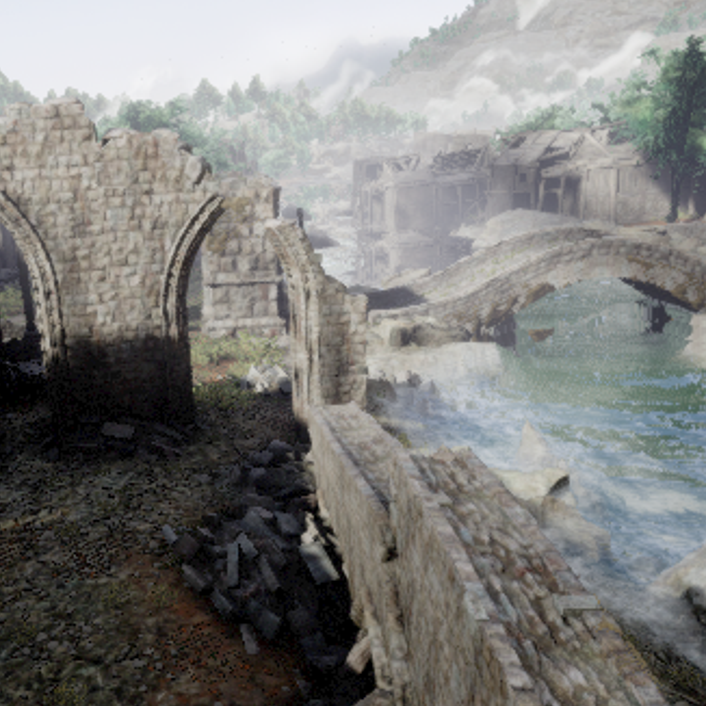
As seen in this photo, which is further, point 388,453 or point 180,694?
point 388,453

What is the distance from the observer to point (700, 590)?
12389mm

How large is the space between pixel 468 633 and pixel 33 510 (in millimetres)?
9800

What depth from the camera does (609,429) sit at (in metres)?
24.7

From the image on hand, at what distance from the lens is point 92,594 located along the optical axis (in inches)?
376

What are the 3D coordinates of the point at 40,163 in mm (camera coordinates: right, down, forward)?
(-6740, -4099, 13874)

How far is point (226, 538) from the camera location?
1110cm

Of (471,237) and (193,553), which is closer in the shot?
(193,553)

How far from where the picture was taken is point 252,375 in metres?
21.7

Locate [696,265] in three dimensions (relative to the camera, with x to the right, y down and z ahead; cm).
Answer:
(1426, -383, 3275)

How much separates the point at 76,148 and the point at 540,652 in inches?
525

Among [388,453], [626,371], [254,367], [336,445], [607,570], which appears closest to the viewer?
[388,453]

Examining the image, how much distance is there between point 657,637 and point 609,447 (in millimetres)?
12006

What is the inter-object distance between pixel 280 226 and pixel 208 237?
10762 mm

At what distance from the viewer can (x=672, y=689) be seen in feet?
33.7

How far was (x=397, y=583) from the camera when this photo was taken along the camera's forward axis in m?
7.03

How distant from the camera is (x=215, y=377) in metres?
21.2

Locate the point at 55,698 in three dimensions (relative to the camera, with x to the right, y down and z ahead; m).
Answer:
(-3.34, 3.87, 7.39)

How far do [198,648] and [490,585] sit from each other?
500cm

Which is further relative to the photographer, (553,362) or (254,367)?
(553,362)

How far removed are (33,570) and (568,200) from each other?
68184 millimetres

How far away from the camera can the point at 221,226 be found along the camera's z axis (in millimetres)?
25556

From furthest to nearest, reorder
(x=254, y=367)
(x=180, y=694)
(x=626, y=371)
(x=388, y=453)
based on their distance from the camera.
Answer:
(x=626, y=371)
(x=254, y=367)
(x=388, y=453)
(x=180, y=694)
